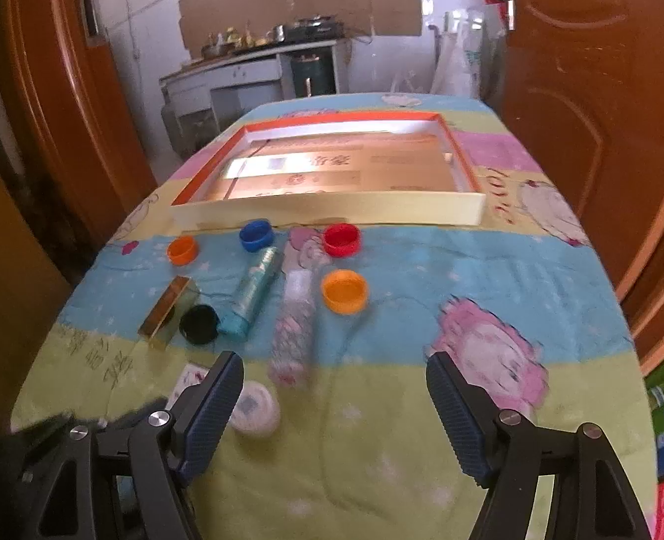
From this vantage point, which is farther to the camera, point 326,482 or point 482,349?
point 482,349

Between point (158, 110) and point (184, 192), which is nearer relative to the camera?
point (184, 192)

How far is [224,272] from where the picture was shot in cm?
24.5

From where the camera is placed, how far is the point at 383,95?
59.2 centimetres

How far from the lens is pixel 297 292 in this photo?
0.196m

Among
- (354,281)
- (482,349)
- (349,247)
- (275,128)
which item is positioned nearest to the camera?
(482,349)

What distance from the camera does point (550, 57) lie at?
49.6 cm

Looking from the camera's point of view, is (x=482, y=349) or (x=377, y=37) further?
(x=377, y=37)

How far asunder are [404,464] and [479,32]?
1.676 m

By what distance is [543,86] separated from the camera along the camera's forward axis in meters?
0.582

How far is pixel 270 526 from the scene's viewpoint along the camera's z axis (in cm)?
11.1

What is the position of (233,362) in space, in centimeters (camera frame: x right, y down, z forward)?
(-3.7, 3.4, 10.6)

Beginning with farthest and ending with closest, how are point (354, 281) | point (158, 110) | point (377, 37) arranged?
point (158, 110) > point (377, 37) > point (354, 281)

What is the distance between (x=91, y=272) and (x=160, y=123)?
2.755 m

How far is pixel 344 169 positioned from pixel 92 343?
12.38 inches

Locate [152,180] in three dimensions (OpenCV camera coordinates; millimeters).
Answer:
(-273, -136, 392)

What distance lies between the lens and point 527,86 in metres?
0.678

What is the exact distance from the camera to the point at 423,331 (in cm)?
18.4

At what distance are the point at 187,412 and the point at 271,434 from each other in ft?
0.298

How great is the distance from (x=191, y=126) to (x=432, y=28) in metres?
1.817

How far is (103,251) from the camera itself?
0.978 feet

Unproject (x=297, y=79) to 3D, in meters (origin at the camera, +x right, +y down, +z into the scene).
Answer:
(-0.217, -1.163, 1.598)

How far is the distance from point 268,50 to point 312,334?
5.822ft
